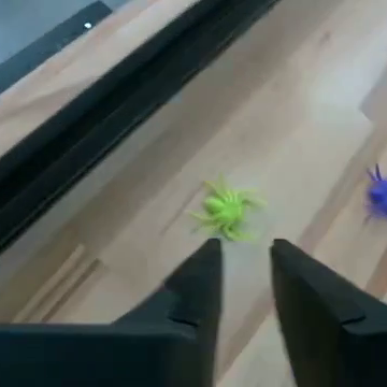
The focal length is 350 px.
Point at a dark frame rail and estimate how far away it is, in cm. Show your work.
Location: (88, 141)
Opposite edges: (31, 133), (76, 183)
Apparent size = sqrt((76 - 31)^2 + (183 - 133)^2) = 67 px
Actual size ≈ 2.4 cm
Distance = focal length * actual size / apparent size = 350 * 2.4 / 67 = 12.5 cm
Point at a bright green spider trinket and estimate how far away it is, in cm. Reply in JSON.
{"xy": [227, 210], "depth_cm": 15.4}
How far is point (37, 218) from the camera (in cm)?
12.9
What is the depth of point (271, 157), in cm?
16.6
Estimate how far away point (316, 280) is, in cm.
7.6
